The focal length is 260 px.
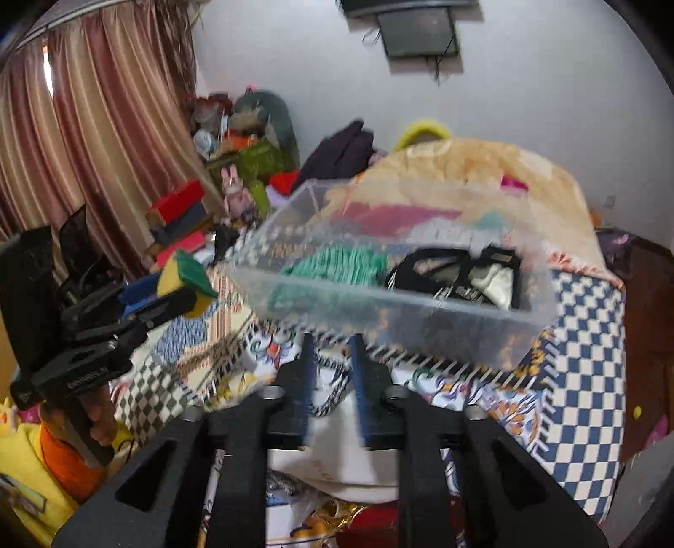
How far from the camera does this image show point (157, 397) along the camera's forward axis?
228 mm

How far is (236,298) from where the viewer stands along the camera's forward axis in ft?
1.021

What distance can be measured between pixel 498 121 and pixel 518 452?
1573 mm

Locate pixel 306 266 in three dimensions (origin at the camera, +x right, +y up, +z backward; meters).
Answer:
(-0.022, 0.013, -0.256)

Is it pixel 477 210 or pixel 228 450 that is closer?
pixel 228 450

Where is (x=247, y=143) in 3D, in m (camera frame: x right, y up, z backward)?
(-0.524, 0.869, -1.446)

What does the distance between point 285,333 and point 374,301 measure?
4.76 inches

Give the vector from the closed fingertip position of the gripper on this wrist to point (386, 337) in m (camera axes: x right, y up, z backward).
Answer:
(0.043, -0.007, -0.064)

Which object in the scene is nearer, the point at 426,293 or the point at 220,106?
the point at 426,293

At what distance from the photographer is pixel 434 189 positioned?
0.801ft

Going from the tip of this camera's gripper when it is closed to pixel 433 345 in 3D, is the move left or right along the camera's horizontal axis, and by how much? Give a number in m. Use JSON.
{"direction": "right", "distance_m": 0.075}

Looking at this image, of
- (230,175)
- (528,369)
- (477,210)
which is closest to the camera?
(528,369)

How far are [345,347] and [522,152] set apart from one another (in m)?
0.784

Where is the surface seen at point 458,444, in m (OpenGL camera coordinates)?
(0.039, -0.050, -0.060)

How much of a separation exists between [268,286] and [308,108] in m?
1.707

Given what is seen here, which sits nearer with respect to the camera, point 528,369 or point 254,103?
point 528,369

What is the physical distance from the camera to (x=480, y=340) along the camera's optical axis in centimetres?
14.7

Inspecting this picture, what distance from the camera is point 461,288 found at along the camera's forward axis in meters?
0.152

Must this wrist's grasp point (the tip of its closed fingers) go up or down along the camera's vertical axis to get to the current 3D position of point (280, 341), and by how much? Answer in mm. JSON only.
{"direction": "down", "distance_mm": 23}

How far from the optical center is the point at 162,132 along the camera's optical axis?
4.335ft

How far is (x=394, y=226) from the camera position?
0.295m

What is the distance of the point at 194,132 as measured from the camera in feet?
5.298

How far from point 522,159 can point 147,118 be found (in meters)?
2.067

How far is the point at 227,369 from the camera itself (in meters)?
0.236

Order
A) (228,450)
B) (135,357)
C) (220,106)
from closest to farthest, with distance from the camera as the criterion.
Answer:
1. (228,450)
2. (135,357)
3. (220,106)

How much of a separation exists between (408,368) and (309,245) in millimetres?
196

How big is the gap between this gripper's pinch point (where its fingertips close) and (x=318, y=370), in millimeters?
91
